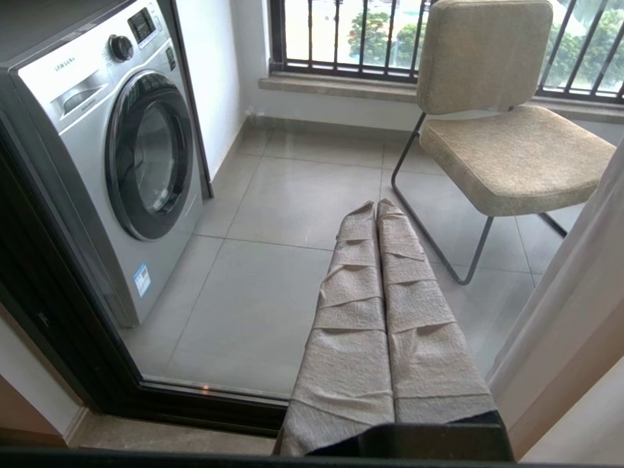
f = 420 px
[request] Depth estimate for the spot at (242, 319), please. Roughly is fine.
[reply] 130 cm
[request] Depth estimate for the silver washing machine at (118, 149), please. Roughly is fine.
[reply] 100 cm
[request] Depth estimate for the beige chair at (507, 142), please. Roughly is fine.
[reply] 137 cm
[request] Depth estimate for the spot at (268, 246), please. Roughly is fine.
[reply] 151 cm
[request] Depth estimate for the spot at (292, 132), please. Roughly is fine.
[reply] 198 cm
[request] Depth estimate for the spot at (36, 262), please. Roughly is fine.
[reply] 77 cm
